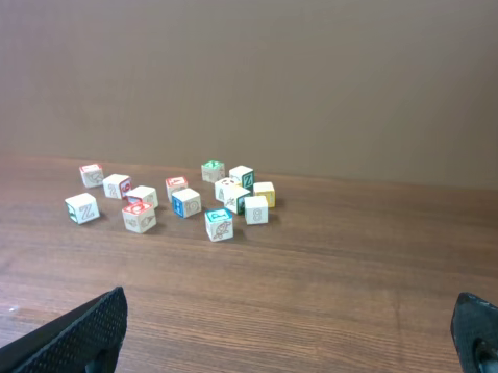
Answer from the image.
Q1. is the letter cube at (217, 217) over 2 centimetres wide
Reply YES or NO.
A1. YES.

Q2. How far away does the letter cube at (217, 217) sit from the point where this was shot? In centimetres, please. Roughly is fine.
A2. Depth: 43 centimetres.

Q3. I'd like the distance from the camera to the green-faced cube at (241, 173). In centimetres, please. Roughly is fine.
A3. Looks like 55 centimetres.

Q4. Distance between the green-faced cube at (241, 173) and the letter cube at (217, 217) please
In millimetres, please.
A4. Looks like 134 millimetres.

